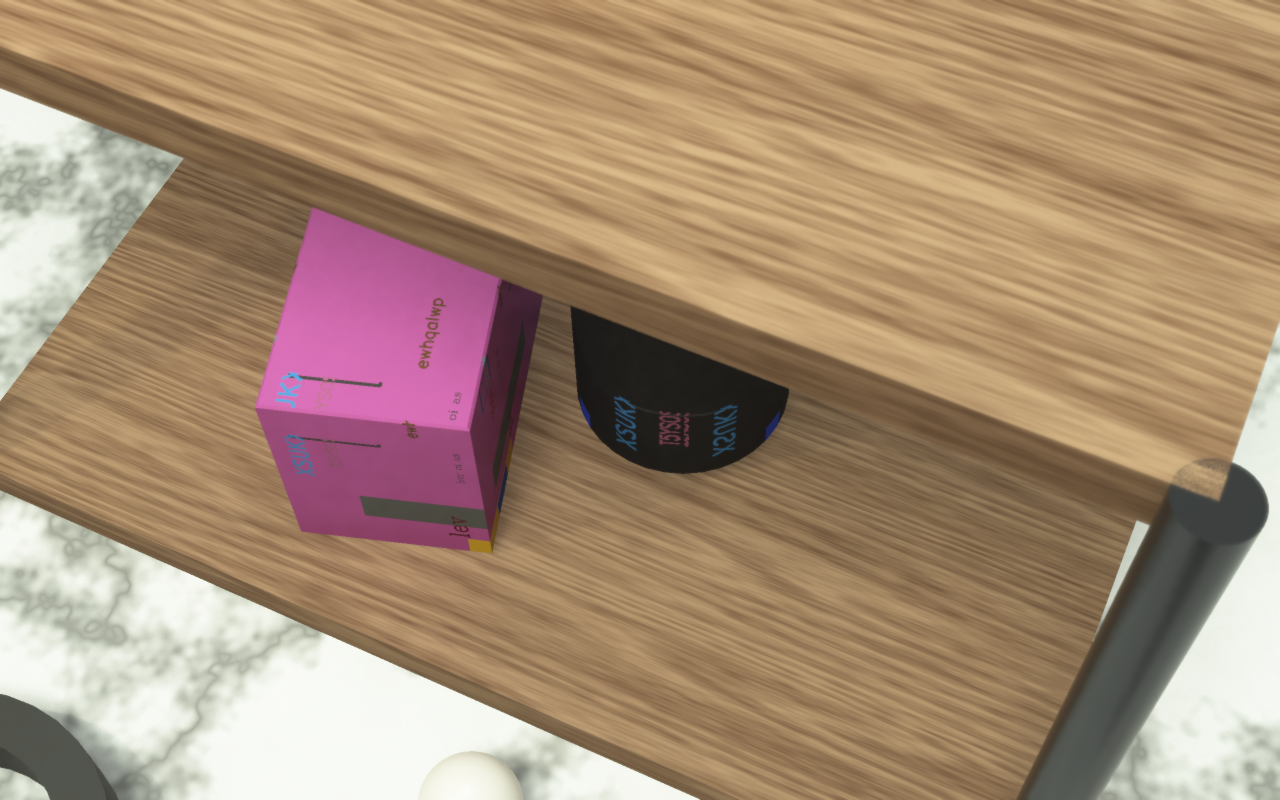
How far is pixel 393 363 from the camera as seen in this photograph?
508 millimetres

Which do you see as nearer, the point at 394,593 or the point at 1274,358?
the point at 394,593

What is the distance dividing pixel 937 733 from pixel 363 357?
19.9cm

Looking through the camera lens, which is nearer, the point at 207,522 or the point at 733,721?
the point at 733,721

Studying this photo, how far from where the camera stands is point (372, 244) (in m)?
0.530

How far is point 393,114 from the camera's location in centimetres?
34.3

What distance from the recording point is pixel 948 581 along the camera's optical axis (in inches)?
21.82

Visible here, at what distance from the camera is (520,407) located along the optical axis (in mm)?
587

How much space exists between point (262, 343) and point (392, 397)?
0.118 metres

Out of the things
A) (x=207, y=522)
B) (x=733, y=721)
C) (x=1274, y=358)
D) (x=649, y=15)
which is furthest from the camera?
(x=1274, y=358)

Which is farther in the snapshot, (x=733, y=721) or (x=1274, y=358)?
(x=1274, y=358)

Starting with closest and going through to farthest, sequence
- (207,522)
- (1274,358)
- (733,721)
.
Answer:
(733,721)
(207,522)
(1274,358)

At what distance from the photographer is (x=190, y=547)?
1.850ft

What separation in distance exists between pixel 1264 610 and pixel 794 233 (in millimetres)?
305

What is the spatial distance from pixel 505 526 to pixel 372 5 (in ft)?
0.786

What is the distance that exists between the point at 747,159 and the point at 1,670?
1.106 ft

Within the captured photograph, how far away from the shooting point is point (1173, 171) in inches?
13.12

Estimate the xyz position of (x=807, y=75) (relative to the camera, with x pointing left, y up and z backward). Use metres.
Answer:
(-0.032, 0.062, -0.347)

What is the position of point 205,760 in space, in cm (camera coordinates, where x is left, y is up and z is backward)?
(13.0, -10.8, -54.3)

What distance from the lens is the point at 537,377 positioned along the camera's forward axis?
23.42 inches

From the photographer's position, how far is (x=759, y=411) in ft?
1.815

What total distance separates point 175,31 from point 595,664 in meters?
0.253

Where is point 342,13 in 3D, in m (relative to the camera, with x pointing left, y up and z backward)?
(0.059, 0.076, -0.357)
